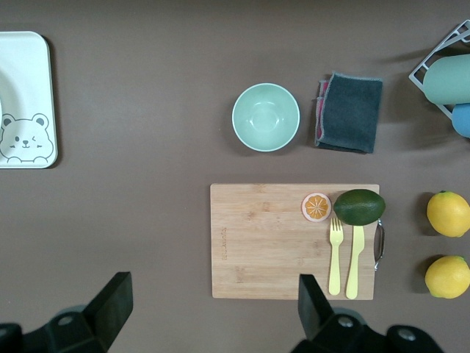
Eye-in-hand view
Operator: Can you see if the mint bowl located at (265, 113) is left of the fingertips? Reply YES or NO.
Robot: NO.
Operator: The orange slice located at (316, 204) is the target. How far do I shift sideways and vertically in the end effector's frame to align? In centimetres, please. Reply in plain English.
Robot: To line the gripper up with the orange slice located at (316, 204) in its own frame, it should move 17 cm right and 4 cm down.
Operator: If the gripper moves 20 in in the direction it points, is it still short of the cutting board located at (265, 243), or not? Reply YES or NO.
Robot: NO.
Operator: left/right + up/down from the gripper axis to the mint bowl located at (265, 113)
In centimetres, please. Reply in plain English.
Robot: Aligning the claw with the mint bowl located at (265, 113) in the gripper frame takes 7 cm right and 14 cm up.
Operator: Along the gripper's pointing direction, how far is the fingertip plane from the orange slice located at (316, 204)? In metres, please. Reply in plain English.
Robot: The forward offset of the orange slice located at (316, 204) from the gripper's fingertips along the approach axis is 0.38 m.
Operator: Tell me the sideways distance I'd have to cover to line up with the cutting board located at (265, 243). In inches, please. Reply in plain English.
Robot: Taken left-right from the claw, the cutting board located at (265, 243) is located 3 in right.
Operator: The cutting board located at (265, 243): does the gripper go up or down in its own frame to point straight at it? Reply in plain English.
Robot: To aim directly at the cutting board located at (265, 243), the end effector must shift, in its own frame, down.
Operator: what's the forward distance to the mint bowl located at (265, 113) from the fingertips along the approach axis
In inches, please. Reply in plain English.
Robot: Moving straight along its axis, the tool tip reaches the level of the mint bowl located at (265, 113) after 15 in.
